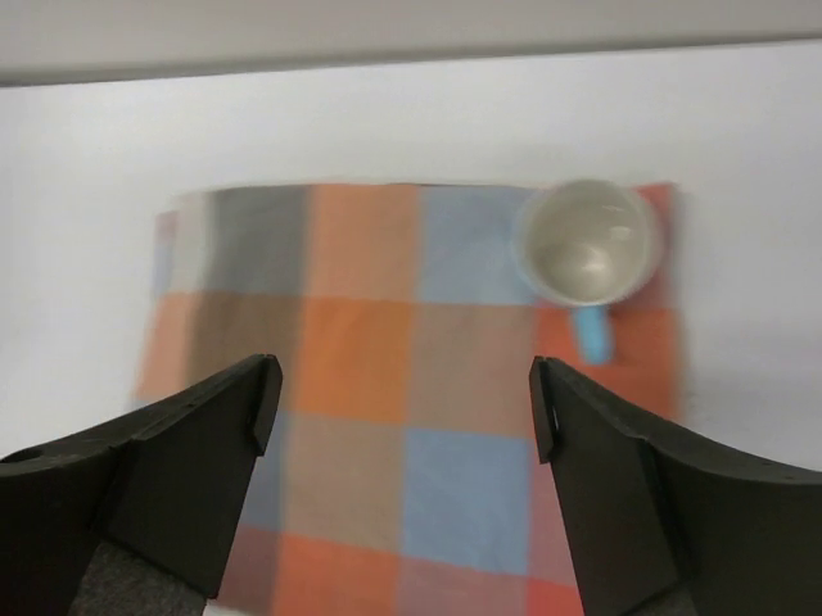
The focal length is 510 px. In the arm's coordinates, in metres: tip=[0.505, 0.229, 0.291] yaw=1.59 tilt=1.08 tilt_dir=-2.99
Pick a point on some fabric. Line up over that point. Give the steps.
Fabric: pixel (401, 499)
Where the gripper would land: (498, 389)
Offset right in the image ≈ -0.081 m
Offset up in the image ≈ -0.087 m
Image right, in the arm's axes = (cos(yaw), sin(yaw)) = (cos(1.59), sin(1.59)) = (-0.019, 1.000)
Image up, in the arm's axes = (-sin(yaw), cos(yaw)) = (-1.000, -0.019)
Move = offset right × image right + offset up × image up = -0.081 × (-0.019, 1.000) + (-0.087) × (-1.000, -0.019) = (0.089, -0.079) m
New position = tip + move = (0.505, 0.229) + (0.089, -0.079) = (0.594, 0.150) m
Distance to move = √(0.089² + (-0.079)²) = 0.119 m
Lined up before the move (within 0.02 m)? 0.119 ≥ 0.02, so no
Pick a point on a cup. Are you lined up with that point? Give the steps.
Cup: pixel (588, 236)
Where the gripper would land: (498, 389)
Offset right in the image ≈ 0.070 m
Offset up in the image ≈ 0.103 m
Image right, in the arm's axes = (cos(yaw), sin(yaw)) = (cos(1.59), sin(1.59)) = (-0.019, 1.000)
Image up, in the arm's axes = (-sin(yaw), cos(yaw)) = (-1.000, -0.019)
Move = offset right × image right + offset up × image up = 0.070 × (-0.019, 1.000) + 0.103 × (-1.000, -0.019) = (-0.104, 0.068) m
New position = tip + move = (0.505, 0.229) + (-0.104, 0.068) = (0.401, 0.297) m
Distance to move = √((-0.104)² + 0.068²) = 0.124 m
Lined up (within 0.02 m)? 0.124 ≥ 0.02, so no
